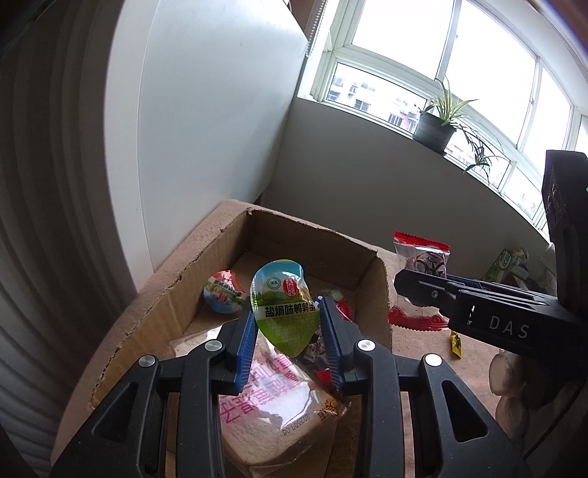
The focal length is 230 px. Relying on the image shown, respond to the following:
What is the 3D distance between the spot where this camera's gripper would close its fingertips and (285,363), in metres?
0.05

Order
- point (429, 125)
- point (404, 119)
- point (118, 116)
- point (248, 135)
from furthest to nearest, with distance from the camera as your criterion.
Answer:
point (404, 119)
point (429, 125)
point (248, 135)
point (118, 116)

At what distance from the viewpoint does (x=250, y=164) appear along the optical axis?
1.550 feet

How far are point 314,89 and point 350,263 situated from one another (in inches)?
50.35

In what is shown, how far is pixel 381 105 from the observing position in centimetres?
115.5

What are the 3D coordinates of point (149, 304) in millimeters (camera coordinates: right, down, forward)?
(-140, 60, 189)

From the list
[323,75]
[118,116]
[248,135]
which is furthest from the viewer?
[323,75]

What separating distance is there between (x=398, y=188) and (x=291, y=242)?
60.4 cm

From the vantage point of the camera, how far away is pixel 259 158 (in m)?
0.53

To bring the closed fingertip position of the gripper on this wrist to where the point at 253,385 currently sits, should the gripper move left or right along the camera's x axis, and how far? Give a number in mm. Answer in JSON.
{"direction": "left", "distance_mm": 23}

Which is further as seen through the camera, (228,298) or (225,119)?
(225,119)

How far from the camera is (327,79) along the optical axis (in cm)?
108.7

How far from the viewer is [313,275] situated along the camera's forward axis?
27.5 cm

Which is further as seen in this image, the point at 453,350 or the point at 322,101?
the point at 322,101

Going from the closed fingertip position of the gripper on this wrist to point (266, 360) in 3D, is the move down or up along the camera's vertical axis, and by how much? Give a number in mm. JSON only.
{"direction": "down", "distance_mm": 47}

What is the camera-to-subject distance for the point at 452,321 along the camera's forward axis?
7.5cm

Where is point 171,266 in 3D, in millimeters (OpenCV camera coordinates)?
(-138, 26, 238)

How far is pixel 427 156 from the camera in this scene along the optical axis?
0.61m

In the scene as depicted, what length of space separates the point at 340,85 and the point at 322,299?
58.32 inches

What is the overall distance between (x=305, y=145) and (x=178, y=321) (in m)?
0.67

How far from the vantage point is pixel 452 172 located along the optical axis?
24.19 inches

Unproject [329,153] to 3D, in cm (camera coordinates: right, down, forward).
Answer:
(12.9, -29.6, 68.7)

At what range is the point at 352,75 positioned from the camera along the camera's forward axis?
3.540ft

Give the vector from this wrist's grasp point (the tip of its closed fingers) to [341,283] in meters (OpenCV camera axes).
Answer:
(0.064, 0.013, 0.139)

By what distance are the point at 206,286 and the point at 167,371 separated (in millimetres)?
135

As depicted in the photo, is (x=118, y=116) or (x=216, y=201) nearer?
(x=118, y=116)

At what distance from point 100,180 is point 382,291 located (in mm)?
259
